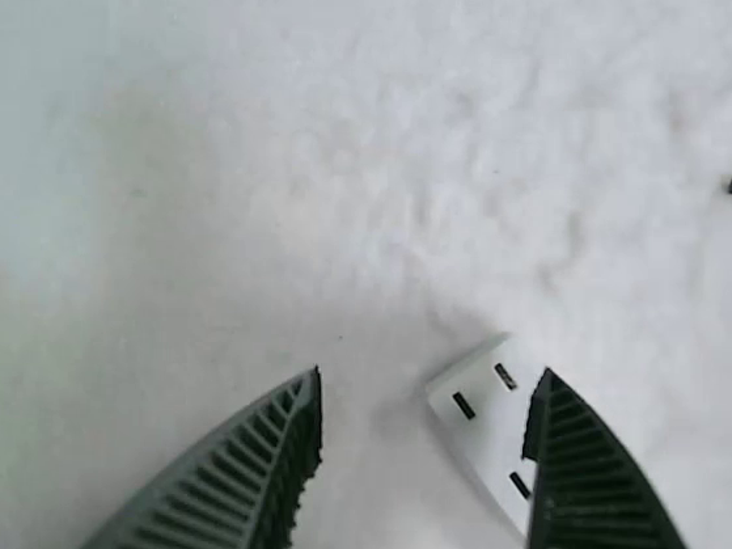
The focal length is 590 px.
Query: Find the distance between point (67, 406) and the camera. I need it in centimeters. No need to be exact. Number only.
Result: 18
Query: How far into the scene is point (164, 89), counting from the camera? I need it in centimeters. No need to be exact. Number only.
Result: 20
Query: Estimate the camera's range to point (447, 232). I need it in centimeters. No need to be exact. Number only.
Result: 17
